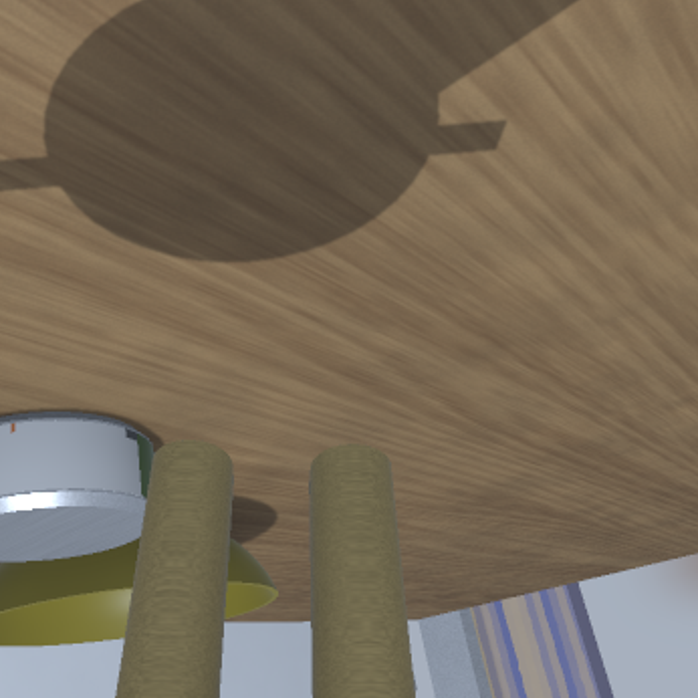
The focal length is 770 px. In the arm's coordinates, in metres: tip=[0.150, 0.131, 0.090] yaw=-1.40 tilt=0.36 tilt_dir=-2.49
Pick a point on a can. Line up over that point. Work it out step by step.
Can: pixel (39, 487)
Going straight down, the gripper lands at: (213, 103)
Offset right in the picture ≈ -0.070 m
Offset up in the picture ≈ -0.135 m
Picture right, in the arm's axes = (cos(yaw), sin(yaw)) = (cos(-1.40), sin(-1.40)) = (0.170, -0.985)
Picture up, in the arm's axes = (-sin(yaw), cos(yaw)) = (0.985, 0.170)
Move = offset right × picture right + offset up × picture up = -0.070 × (0.170, -0.985) + (-0.135) × (0.985, 0.170) = (-0.145, 0.046) m
Goal = tip + move = (0.150, 0.131) + (-0.145, 0.046) = (0.005, 0.177) m
Length of the move = √((-0.145)² + 0.046²) = 0.152 m
Lined up to begin with (within 0.02 m)? 0.152 ≥ 0.02, so no
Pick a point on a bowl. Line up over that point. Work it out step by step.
Bowl: pixel (83, 610)
Going straight down, the gripper lands at: (213, 103)
Offset right in the picture ≈ -0.108 m
Offset up in the picture ≈ -0.382 m
Picture right, in the arm's axes = (cos(yaw), sin(yaw)) = (cos(-1.40), sin(-1.40)) = (0.170, -0.985)
Picture up, in the arm's axes = (-sin(yaw), cos(yaw)) = (0.985, 0.170)
Move = offset right × picture right + offset up × picture up = -0.108 × (0.170, -0.985) + (-0.382) × (0.985, 0.170) = (-0.395, 0.041) m
Goal = tip + move = (0.150, 0.131) + (-0.395, 0.041) = (-0.245, 0.172) m
Length of the move = √((-0.395)² + 0.041²) = 0.397 m
Lined up to begin with (within 0.02 m)? 0.397 ≥ 0.02, so no
